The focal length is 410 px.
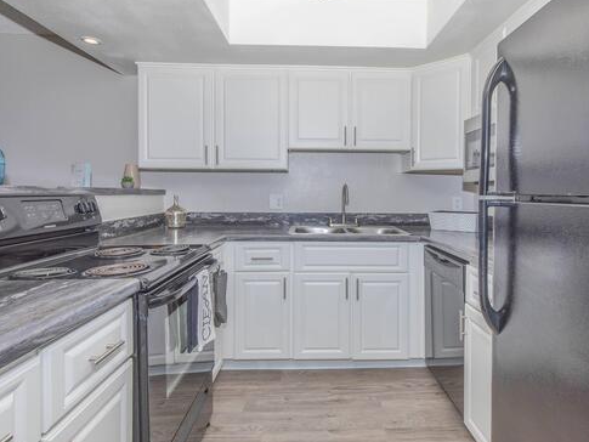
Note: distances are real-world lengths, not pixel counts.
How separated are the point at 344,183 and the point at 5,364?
275 cm

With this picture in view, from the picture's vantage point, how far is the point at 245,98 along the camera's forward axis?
2.93 metres

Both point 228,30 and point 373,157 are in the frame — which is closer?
point 228,30

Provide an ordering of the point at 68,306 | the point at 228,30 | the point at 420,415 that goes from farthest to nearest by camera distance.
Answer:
the point at 228,30 > the point at 420,415 > the point at 68,306

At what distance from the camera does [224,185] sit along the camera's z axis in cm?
332

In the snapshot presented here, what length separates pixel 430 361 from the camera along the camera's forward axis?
8.06 ft

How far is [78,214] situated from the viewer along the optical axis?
1.87 metres

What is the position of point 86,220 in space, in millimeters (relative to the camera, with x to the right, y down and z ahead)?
(-941, -4, 1927)

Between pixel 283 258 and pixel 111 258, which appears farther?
pixel 283 258

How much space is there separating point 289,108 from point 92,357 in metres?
2.26

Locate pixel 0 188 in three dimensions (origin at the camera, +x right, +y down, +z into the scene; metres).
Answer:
(-1.03, -0.11, 1.50)

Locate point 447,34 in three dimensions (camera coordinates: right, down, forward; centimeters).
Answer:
(89, -108, 233)

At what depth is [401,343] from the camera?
2619 mm

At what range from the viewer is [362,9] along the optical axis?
2580 mm

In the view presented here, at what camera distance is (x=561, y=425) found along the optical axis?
752 mm

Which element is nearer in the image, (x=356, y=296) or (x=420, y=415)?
(x=420, y=415)

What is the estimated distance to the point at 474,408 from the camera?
180 centimetres

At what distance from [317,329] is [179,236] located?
3.44 ft

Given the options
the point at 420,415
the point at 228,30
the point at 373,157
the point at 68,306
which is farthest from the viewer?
the point at 373,157

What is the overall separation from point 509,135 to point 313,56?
2.03 m

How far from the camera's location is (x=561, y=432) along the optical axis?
29.5 inches

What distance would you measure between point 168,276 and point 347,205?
2.07m

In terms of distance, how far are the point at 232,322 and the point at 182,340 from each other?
108 cm
